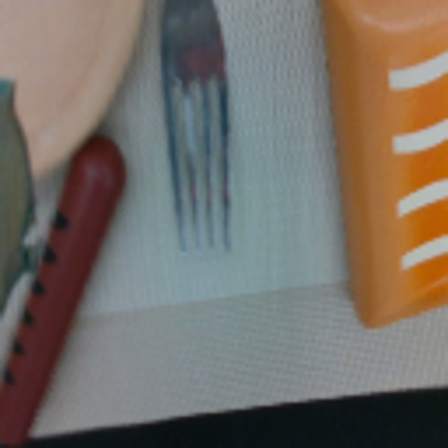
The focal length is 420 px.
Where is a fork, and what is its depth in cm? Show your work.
Position in the image: (194, 124)
Endpoints: (171, 126), (227, 124)
Size in pixels = √((227 - 171)² + (126 - 124)²) = 56 px
Actual size ≈ 2.3 cm
Depth = focal length · actual size / size in pixels = 420 · 2.3 / 56 = 17.2 cm
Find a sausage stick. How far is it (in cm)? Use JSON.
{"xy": [54, 281], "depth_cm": 18.3}
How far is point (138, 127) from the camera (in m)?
0.179
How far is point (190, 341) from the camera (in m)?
0.203
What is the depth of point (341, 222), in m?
0.190
